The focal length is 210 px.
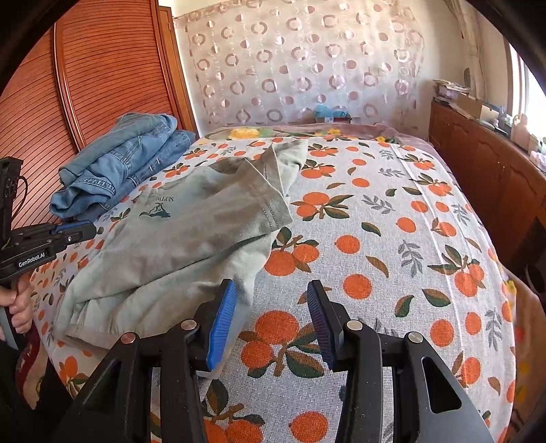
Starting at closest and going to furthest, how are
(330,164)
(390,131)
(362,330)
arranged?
(362,330) < (330,164) < (390,131)

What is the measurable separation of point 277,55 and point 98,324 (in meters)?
2.12

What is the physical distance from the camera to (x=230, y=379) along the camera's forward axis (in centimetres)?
10.6

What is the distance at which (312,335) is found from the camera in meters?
0.12

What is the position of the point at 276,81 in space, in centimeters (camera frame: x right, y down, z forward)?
(3.4, -139.8, 160.1)

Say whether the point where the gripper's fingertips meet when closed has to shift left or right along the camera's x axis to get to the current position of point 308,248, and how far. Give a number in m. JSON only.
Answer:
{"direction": "right", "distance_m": 0.028}

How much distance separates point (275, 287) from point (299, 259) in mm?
30

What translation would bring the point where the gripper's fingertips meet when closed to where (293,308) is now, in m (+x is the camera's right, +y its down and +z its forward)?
(0.013, 0.013, 0.007)

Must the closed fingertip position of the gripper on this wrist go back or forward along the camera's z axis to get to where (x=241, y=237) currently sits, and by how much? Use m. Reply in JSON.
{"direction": "forward", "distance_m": 0.040}

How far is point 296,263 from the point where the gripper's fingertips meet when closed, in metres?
0.04

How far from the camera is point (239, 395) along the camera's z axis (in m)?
0.10

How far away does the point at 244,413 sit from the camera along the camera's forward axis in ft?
0.29

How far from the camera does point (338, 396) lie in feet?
0.30

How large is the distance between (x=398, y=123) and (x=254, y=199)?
203.9cm

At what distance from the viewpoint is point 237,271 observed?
0.15 m

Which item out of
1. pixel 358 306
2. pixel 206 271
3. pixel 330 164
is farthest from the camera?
pixel 330 164

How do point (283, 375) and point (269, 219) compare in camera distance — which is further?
point (269, 219)

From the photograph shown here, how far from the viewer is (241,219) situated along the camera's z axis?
17.9cm

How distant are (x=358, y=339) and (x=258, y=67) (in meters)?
2.16

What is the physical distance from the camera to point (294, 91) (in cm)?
163.9

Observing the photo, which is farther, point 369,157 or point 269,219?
point 369,157

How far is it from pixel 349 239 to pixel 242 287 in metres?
0.10

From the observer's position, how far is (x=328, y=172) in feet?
0.84

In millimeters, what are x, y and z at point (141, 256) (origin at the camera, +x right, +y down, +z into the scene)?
(-116, 20, 165)

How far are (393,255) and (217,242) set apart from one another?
14.3 cm

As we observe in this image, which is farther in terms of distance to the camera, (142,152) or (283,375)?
(142,152)

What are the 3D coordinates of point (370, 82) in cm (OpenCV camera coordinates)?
(86.4, -133.1, 138.6)
